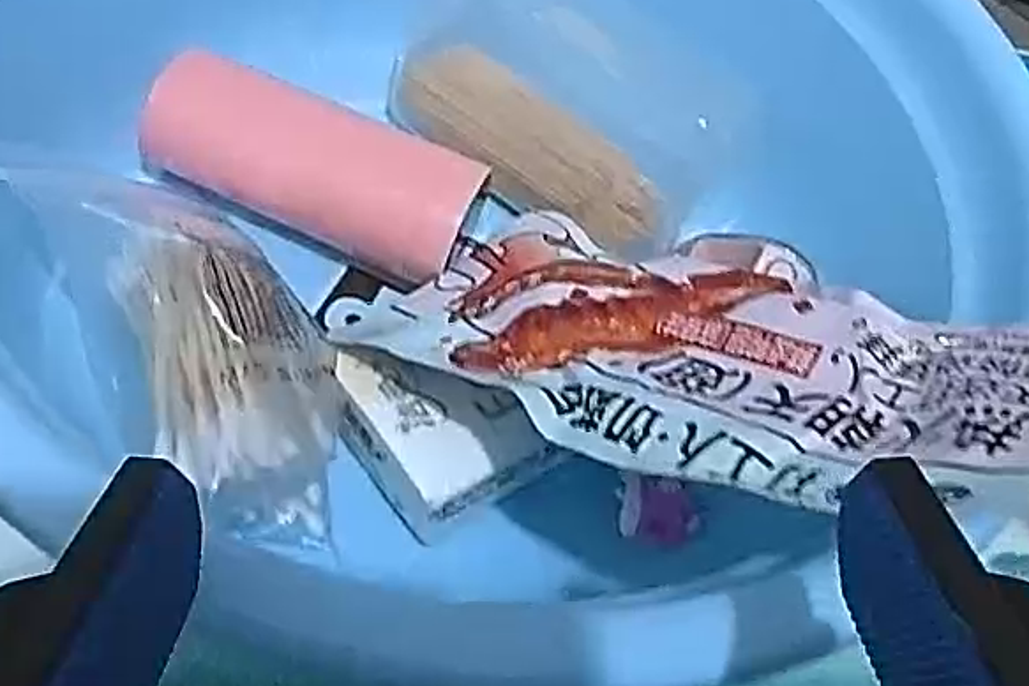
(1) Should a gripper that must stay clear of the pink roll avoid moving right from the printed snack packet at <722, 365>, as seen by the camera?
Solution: no
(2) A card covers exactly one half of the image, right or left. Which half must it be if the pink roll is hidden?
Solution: left
